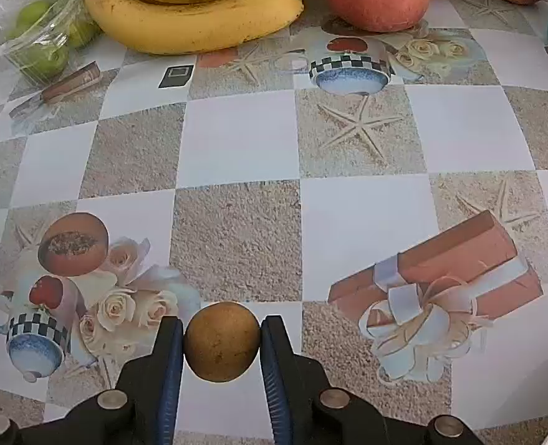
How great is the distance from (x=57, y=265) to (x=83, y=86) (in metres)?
0.14

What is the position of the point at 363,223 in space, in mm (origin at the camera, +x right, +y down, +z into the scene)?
(42, 0, 175)

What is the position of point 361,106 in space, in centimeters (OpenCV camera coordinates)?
(4.9, -6.3, 20.2)

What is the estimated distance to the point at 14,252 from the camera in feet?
0.66

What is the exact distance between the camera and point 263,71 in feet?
0.73

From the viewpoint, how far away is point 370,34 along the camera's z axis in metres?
0.23

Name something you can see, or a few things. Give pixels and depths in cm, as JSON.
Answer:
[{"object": "checkered tablecloth", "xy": [362, 199], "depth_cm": 17.9}]

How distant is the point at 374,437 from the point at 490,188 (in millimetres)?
149

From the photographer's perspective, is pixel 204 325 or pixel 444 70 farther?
pixel 444 70

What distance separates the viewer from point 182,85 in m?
0.23

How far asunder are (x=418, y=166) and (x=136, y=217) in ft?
0.49

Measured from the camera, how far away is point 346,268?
0.549ft

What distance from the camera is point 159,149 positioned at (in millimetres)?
211

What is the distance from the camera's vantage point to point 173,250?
184 mm

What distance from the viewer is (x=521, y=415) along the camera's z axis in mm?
126

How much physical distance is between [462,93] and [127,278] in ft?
0.70

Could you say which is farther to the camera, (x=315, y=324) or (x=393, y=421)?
(x=315, y=324)

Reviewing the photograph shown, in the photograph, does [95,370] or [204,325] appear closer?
[204,325]
